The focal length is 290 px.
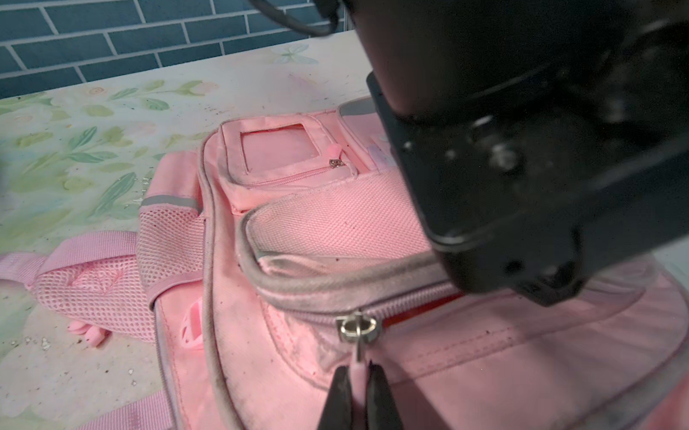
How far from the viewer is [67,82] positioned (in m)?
0.525

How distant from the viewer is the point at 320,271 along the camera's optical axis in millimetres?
129

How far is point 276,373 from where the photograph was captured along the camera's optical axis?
11.3cm

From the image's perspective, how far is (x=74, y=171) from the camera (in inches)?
13.70

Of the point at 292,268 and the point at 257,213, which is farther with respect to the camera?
the point at 257,213

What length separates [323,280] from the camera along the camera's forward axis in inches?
4.20

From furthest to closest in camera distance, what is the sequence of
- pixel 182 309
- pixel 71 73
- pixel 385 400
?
pixel 71 73
pixel 182 309
pixel 385 400

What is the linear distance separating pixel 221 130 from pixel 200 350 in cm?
18.6

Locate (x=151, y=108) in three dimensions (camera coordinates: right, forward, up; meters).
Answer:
(-0.288, 0.445, 0.149)

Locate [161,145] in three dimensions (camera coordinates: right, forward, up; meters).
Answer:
(-0.238, 0.387, 0.084)

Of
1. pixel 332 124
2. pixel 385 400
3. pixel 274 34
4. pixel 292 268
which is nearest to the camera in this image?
pixel 385 400

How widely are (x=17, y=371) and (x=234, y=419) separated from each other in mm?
221

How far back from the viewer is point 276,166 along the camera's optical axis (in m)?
0.249

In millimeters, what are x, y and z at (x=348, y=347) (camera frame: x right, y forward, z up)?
(2, 100, -43)

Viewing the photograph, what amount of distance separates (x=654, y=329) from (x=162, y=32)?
748 millimetres

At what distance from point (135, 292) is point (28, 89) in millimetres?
525

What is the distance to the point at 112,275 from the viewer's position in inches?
9.21

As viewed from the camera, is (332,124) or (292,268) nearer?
(292,268)

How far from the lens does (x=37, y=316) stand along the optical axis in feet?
0.775

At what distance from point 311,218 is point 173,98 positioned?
0.434m

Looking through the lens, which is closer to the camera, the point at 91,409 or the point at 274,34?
the point at 91,409

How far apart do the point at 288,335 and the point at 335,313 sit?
28mm

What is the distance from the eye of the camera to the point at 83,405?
7.79 inches
